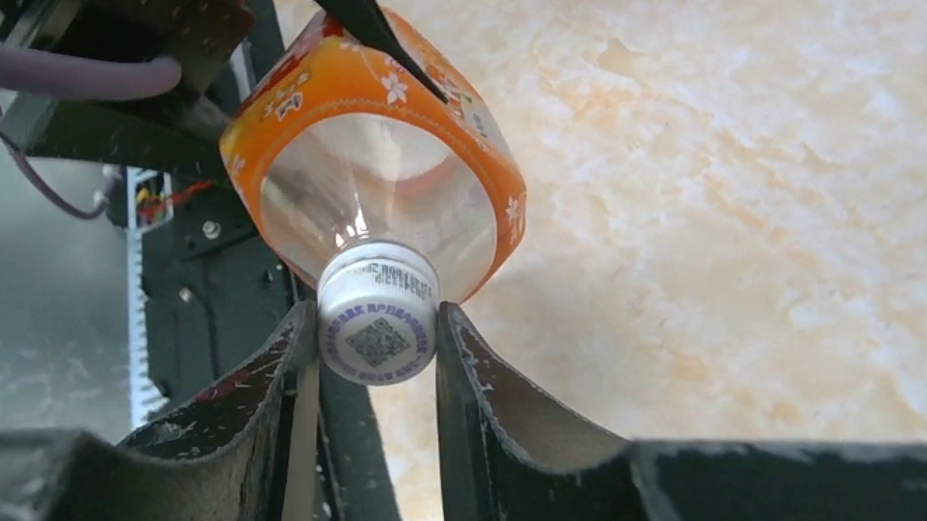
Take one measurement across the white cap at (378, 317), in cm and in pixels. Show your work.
True size ~ 3.5 cm
Edge pixels: (378, 241), (378, 384)
Apparent size = 384 - 241 = 143 px
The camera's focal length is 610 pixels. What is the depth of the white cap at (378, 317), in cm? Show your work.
Depth = focal length * true size / apparent size = 610 * 3.5 / 143 = 14.9 cm
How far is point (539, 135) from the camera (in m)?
0.429
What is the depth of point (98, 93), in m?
0.113
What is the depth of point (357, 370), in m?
0.146
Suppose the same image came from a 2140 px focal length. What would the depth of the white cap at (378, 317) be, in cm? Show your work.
Depth = focal length * true size / apparent size = 2140 * 3.5 / 143 = 52.4 cm
